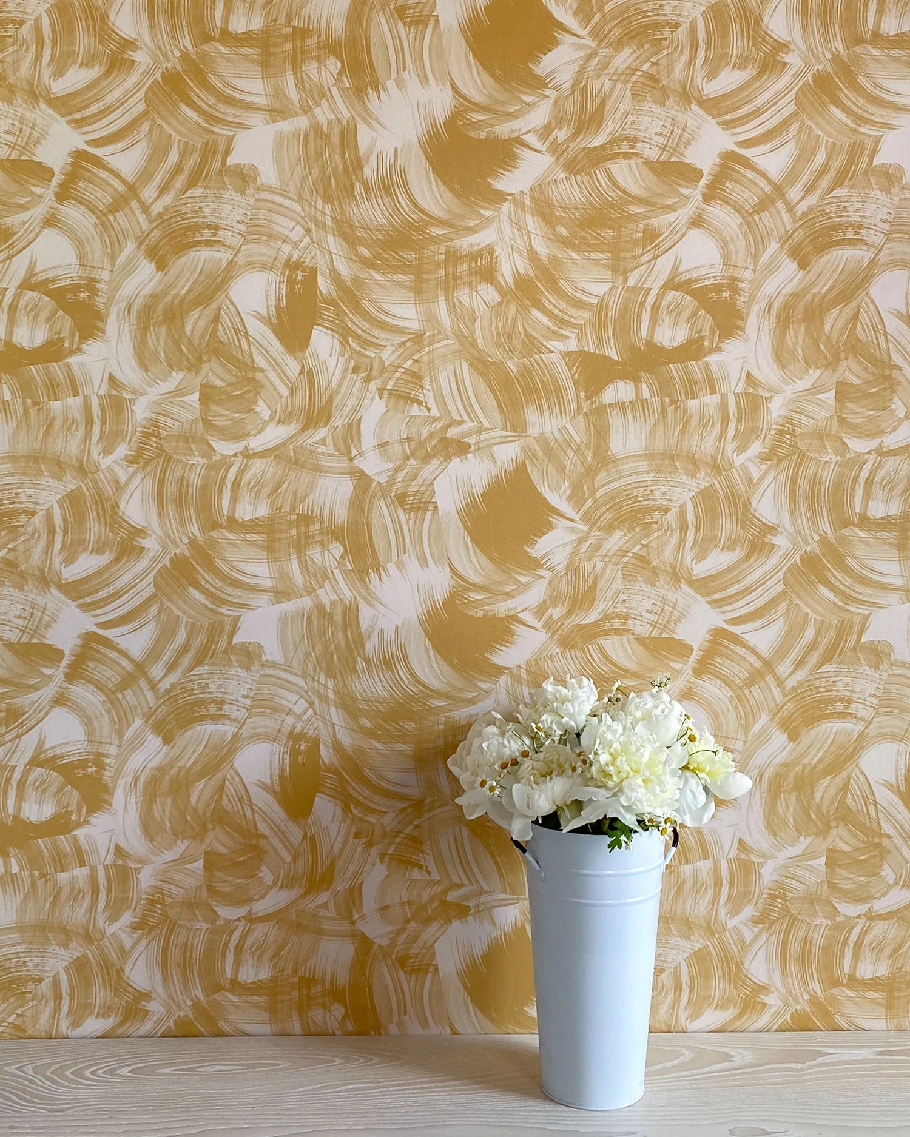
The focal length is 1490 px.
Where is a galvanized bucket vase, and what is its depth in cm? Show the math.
Pixel: (594, 961)
Endpoints: (594, 836), (594, 1109)
Size in pixels = 1109 - 836 = 273 px
True size: about 31.3 cm
Distance from the camera = focal length * true size / size in pixels = 1490 * 31.3 / 273 = 170.8 cm
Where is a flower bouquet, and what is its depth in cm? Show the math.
Pixel: (602, 872)
Endpoints: (585, 678), (595, 1108)
Size in pixels = sqrt((595 - 585)^2 + (1108 - 678)^2) = 430 px
True size: about 49.0 cm
Distance from the camera = focal length * true size / size in pixels = 1490 * 49.0 / 430 = 169.8 cm
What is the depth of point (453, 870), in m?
1.889
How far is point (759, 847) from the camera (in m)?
1.885
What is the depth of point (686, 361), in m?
1.853
